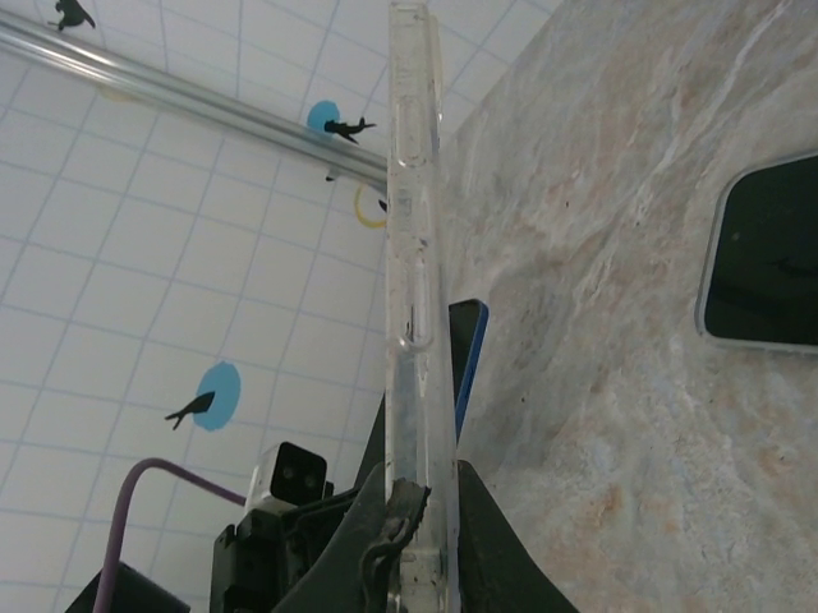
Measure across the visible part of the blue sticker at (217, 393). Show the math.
Actual size ~ 8.1 cm
Endpoints: (209, 429), (225, 363)
Size in pixels = sqrt((225 - 209)**2 + (429 - 363)**2) = 68 px
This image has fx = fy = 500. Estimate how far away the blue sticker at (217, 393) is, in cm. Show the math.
Distance from the camera = focal length * actual size / size in pixels = 500 * 8.1 / 68 = 59.6 cm
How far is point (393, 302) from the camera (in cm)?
9.0
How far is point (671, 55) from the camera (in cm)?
28.8
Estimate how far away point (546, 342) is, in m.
0.325
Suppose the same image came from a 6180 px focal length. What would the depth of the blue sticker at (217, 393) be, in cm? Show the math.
Distance from the camera = focal length * actual size / size in pixels = 6180 * 8.1 / 68 = 736.1 cm
